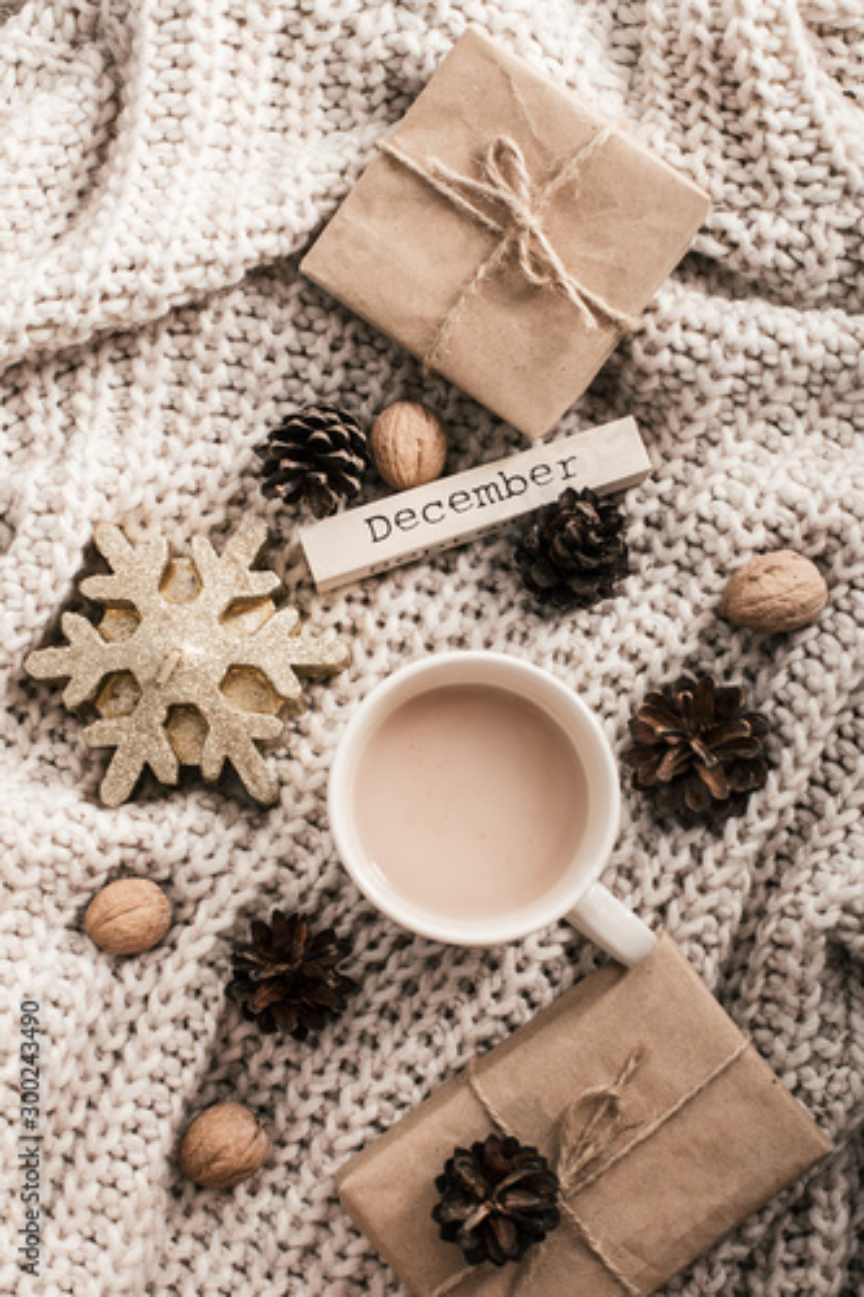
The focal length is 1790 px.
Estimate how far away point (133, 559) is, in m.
0.58
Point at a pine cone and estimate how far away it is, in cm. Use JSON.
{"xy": [699, 748], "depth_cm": 56.5}
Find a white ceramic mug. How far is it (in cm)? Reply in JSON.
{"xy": [590, 846], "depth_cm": 52.7}
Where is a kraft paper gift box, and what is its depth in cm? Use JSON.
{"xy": [509, 237], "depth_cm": 56.7}
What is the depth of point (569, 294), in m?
0.57
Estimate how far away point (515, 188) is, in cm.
56.8
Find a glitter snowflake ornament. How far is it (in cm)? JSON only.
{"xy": [185, 660], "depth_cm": 56.9}
